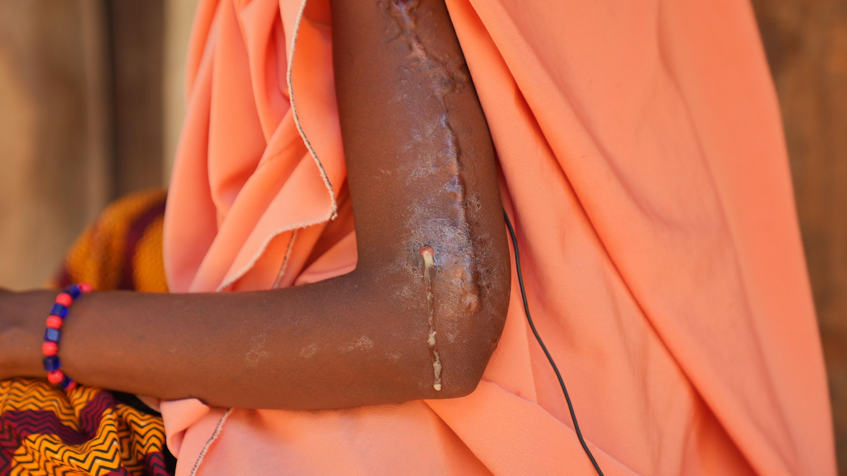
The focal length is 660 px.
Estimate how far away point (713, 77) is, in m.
0.519
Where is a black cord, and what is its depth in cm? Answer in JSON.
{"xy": [544, 346], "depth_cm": 40.0}
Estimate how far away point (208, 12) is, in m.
0.494
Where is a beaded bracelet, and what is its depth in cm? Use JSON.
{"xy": [57, 334], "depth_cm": 40.9}
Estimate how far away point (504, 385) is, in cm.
39.1
